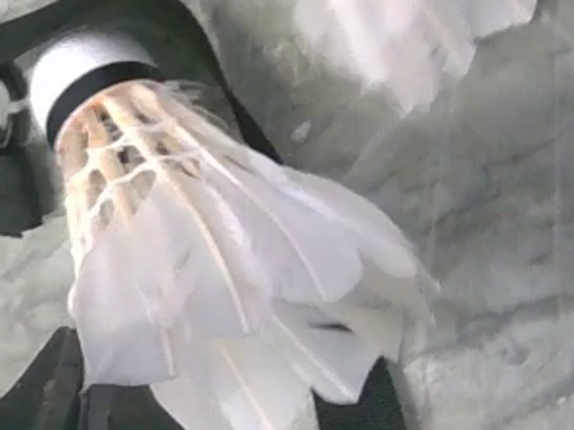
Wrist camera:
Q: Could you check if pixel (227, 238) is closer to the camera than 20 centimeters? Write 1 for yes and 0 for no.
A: 1
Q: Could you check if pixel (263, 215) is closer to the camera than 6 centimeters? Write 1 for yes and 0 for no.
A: 0
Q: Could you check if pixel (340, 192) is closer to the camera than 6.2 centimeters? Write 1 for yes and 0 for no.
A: 0
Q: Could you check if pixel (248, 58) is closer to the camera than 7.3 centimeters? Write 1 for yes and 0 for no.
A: 0
